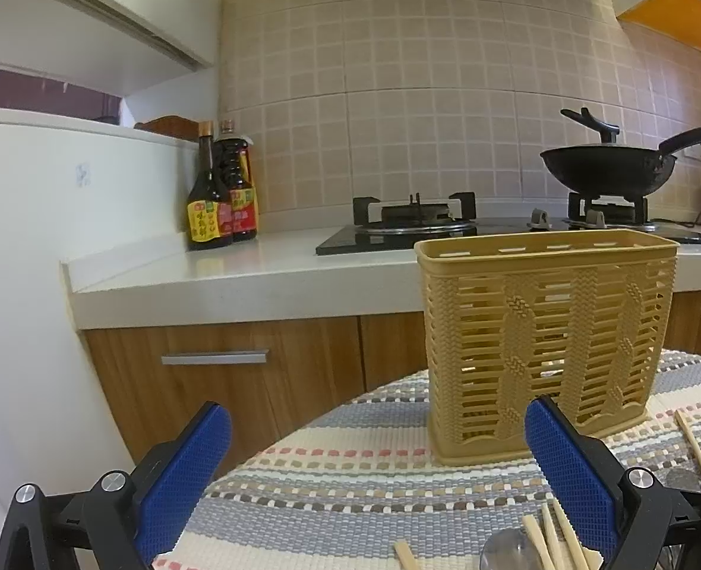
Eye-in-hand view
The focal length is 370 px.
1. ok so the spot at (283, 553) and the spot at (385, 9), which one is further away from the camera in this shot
the spot at (385, 9)
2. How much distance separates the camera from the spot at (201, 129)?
0.673m
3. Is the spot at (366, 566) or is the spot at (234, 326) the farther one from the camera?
the spot at (234, 326)
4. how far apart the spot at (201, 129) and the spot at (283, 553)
0.748m
